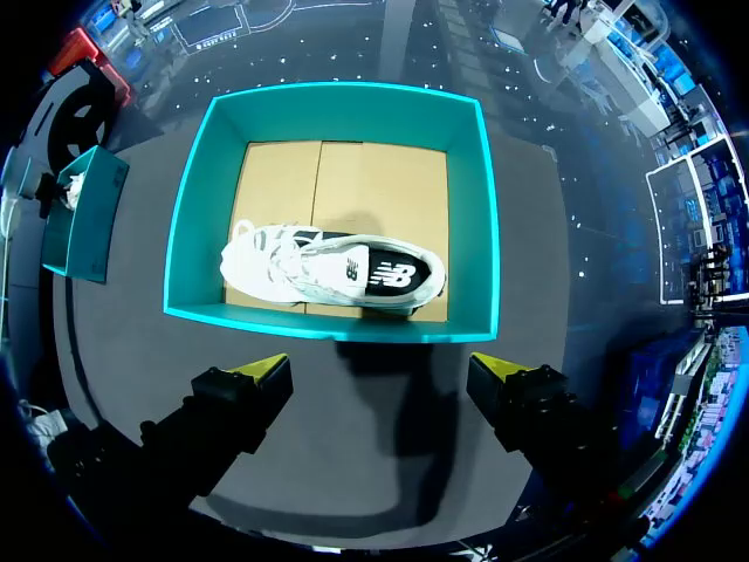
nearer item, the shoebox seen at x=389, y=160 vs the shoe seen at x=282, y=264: the shoe
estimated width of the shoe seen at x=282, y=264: 77 mm
